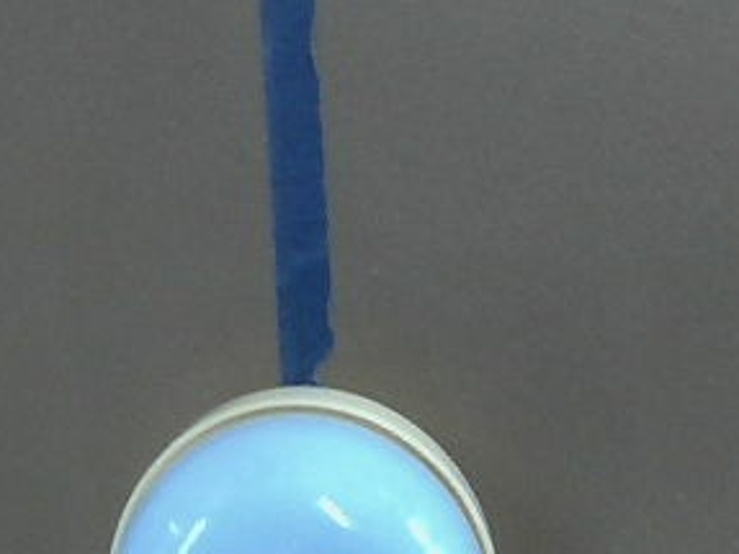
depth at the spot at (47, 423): 0.21 m
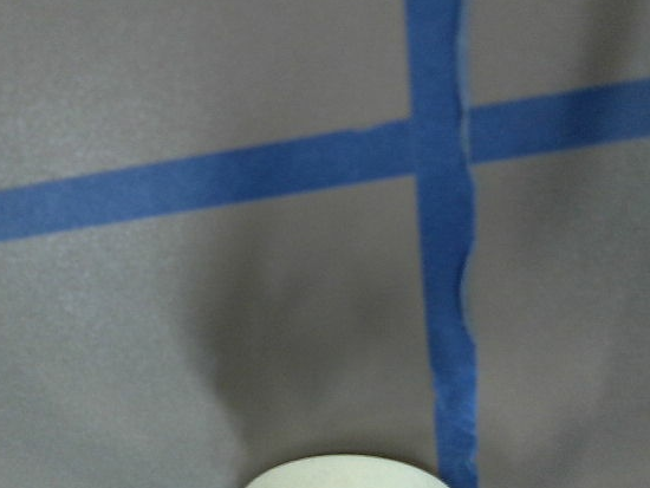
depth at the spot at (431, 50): 0.09 m
